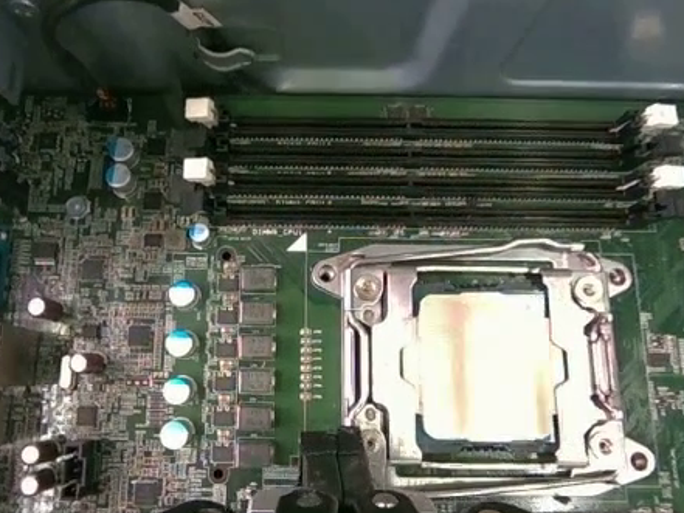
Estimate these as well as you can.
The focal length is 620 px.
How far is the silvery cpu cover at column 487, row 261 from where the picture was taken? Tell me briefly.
Around 7.9 inches.
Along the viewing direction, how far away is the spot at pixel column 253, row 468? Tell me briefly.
Maybe 7.2 inches.
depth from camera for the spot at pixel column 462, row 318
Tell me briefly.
Close to 7.5 inches.
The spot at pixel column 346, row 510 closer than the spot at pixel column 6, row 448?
Yes
